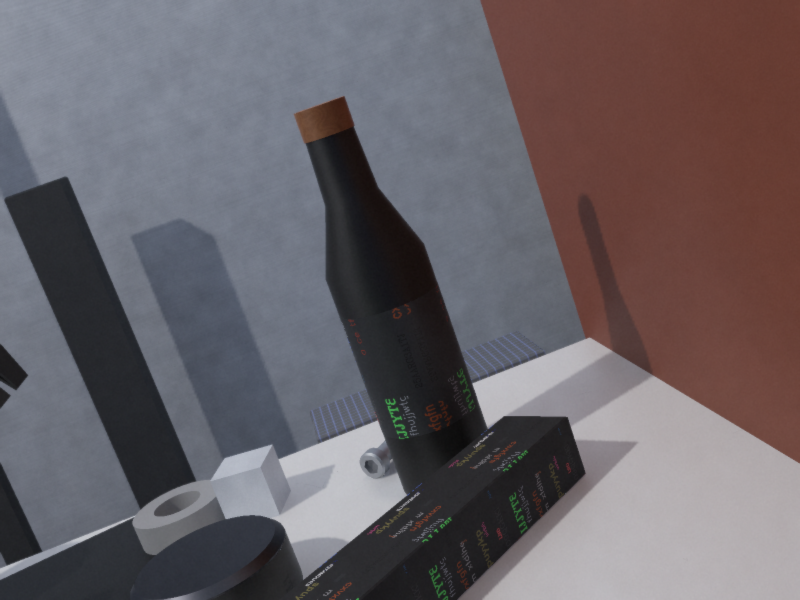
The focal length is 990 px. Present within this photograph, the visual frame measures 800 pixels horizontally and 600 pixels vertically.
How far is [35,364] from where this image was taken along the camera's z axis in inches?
108.15

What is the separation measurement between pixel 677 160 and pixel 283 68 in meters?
2.378

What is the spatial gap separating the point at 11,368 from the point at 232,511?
0.644 feet

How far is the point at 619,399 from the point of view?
61.8 cm

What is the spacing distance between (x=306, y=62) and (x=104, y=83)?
54.7 centimetres

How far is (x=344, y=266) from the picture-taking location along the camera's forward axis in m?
0.544

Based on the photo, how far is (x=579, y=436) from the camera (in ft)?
1.924

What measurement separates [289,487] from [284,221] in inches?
86.59

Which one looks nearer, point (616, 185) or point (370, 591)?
point (370, 591)

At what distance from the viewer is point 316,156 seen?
543 mm

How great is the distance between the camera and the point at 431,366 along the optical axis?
55.4 centimetres

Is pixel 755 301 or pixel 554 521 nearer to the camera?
pixel 755 301

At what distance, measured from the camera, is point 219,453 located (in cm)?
289.0

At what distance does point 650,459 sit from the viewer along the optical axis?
0.529 m

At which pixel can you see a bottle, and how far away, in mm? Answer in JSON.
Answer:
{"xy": [389, 305], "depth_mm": 543}

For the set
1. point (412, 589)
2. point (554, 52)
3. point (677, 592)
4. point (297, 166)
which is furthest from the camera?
point (297, 166)

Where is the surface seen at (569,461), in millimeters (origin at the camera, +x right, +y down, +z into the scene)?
(90, 86, 527)

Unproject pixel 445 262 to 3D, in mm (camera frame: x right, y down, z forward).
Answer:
(134, -111, 2925)
